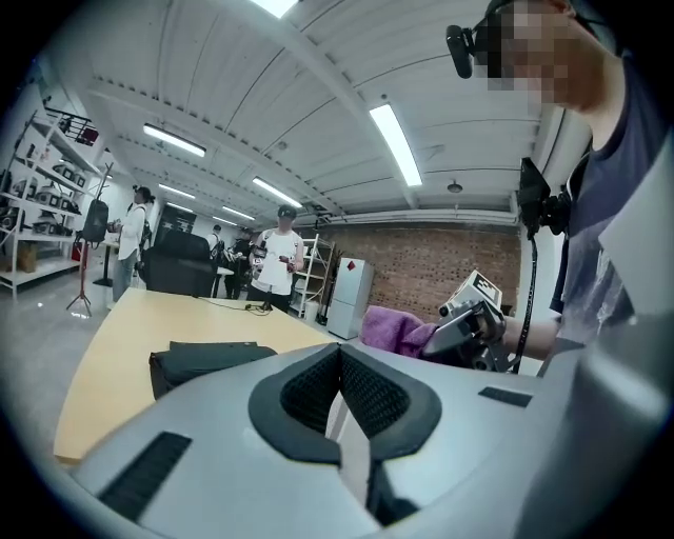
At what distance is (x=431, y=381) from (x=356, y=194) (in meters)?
3.55

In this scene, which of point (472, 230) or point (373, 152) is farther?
point (472, 230)

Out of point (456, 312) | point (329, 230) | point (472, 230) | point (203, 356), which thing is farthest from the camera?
point (329, 230)

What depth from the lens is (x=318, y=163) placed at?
246.9cm

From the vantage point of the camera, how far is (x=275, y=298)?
125.6cm

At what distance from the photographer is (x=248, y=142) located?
2054mm

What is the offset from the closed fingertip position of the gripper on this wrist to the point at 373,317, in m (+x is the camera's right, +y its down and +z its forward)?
(0.036, 0.006, 0.072)

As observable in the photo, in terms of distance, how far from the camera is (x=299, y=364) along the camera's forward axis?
7.9 centimetres

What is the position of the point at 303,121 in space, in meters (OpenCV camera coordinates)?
(-0.425, -1.902, 1.600)

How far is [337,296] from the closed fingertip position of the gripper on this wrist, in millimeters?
2959

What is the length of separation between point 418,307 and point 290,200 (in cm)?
343.1

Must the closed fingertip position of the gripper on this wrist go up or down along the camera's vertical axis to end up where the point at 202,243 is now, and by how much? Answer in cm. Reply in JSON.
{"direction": "up", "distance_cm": 22.6}

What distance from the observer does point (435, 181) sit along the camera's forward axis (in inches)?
83.49

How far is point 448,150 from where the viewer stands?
1461 mm

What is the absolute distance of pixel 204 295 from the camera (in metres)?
0.94

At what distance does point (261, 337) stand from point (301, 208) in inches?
164.55

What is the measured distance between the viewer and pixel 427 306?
2562 millimetres

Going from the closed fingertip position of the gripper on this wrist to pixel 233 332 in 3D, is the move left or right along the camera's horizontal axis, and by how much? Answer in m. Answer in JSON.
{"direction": "left", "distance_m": 0.460}

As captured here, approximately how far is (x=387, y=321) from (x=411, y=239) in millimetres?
3235

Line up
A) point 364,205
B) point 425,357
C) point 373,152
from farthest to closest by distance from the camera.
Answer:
point 364,205
point 373,152
point 425,357

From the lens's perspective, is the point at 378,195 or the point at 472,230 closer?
the point at 472,230

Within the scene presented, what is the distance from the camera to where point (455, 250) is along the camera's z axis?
2456 mm

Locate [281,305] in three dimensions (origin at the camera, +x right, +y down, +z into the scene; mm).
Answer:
(-471, 326, 1301)

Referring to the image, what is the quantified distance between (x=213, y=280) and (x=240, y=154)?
2380 mm

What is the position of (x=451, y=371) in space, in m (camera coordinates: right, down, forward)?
(0.062, 0.056, 0.065)

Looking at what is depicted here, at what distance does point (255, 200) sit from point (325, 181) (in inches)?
97.98

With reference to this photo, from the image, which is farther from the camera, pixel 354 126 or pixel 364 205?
pixel 364 205
